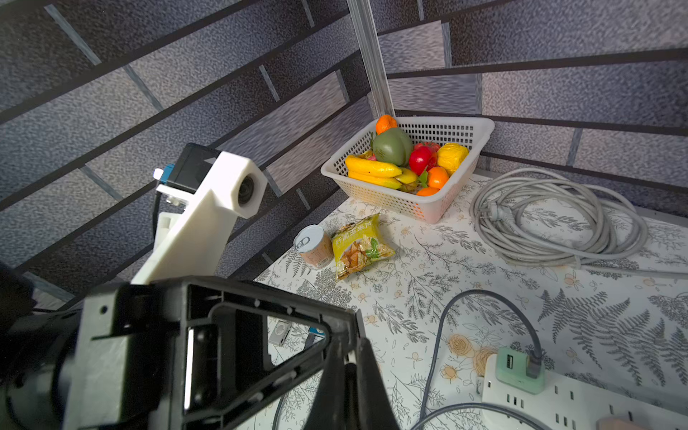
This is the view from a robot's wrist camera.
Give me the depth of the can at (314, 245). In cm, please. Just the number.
51.1
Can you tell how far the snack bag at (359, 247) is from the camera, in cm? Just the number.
48.6
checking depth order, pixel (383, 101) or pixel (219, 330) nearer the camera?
pixel (219, 330)
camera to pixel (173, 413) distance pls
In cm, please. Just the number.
9.4
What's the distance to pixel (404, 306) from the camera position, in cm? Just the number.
41.6
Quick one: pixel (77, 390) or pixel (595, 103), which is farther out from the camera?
pixel (595, 103)
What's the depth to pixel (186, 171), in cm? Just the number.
14.7
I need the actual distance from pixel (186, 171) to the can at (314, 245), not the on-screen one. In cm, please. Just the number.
37.4
